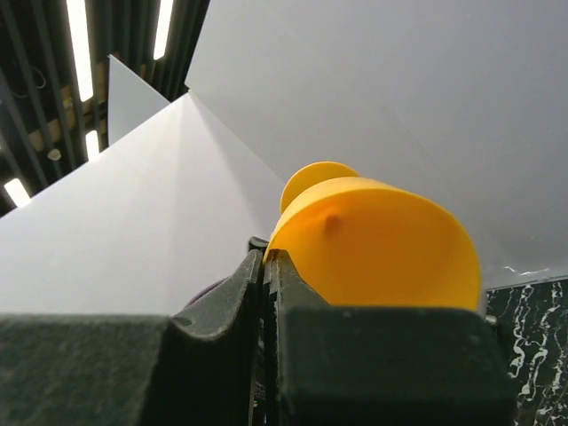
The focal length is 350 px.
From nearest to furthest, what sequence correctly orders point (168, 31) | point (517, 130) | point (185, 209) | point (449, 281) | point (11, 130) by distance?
point (449, 281)
point (517, 130)
point (185, 209)
point (11, 130)
point (168, 31)

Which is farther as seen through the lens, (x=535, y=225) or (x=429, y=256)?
(x=535, y=225)

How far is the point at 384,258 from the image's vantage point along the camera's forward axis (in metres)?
0.17

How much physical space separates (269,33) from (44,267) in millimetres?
719

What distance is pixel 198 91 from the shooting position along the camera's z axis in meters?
1.03

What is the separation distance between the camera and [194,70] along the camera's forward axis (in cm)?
98.4

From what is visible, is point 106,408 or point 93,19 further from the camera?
point 93,19

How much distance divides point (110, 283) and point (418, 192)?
0.75m

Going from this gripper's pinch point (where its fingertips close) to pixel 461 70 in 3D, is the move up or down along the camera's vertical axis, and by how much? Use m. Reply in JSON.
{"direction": "up", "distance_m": 0.271}

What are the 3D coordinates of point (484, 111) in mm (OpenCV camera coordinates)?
(360, -189, 624)

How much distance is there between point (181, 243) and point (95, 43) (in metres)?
2.20

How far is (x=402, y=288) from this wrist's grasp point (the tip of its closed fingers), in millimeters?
71

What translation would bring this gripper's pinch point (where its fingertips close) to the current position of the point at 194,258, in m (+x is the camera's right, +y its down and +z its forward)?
(-0.222, 0.092, 0.745)

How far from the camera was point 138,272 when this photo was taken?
32.75 inches

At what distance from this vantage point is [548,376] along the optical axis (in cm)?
58.3

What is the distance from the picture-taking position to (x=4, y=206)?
293.0 cm

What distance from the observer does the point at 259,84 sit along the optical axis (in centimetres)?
89.1

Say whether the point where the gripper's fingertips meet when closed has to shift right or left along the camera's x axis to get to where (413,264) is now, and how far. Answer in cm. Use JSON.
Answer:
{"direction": "right", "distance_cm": 6.8}

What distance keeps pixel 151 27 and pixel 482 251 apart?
2.83m

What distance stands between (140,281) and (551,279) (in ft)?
2.99

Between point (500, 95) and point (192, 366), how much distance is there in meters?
0.70

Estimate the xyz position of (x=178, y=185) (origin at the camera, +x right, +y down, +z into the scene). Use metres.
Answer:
(-0.285, -0.082, 0.938)

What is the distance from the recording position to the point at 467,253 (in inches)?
5.58

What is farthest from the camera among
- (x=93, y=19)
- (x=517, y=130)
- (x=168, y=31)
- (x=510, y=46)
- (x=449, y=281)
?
(x=168, y=31)

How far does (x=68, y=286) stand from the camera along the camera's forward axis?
0.77 metres

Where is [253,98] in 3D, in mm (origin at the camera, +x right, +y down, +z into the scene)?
(-84, -314, 934)
